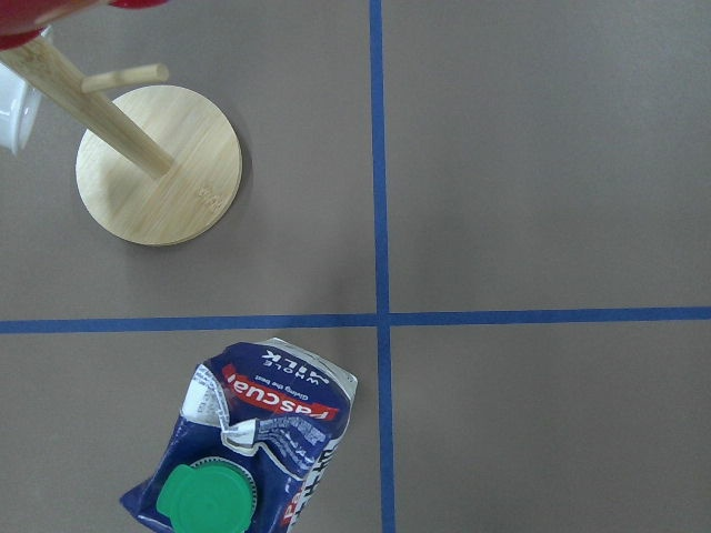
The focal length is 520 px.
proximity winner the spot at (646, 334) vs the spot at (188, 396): The spot at (188, 396).
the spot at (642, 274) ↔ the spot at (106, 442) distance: 43 cm.
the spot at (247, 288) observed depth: 40 cm.
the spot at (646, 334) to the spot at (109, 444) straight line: 41 cm.
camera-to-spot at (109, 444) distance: 39 cm.
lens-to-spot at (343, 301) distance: 40 cm.
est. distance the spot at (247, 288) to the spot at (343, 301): 8 cm.
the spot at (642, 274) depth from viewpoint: 40 cm.
